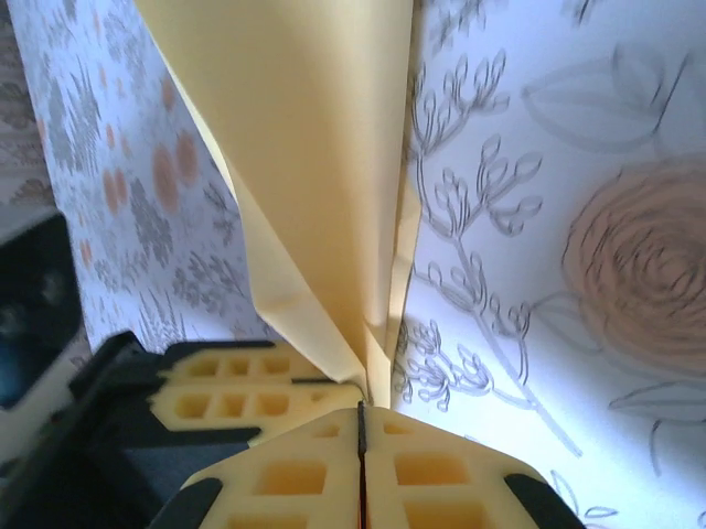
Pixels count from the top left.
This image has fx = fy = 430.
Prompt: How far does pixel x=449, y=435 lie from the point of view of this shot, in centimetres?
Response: 7.5 cm.

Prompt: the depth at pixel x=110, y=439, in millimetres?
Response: 118 mm.

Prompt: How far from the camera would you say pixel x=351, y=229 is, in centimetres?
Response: 13.2 cm.

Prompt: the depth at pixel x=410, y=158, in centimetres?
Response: 11.5 cm.

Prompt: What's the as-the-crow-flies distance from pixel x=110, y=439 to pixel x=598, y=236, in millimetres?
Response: 132 mm.

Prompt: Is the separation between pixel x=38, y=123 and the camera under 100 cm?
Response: Yes.

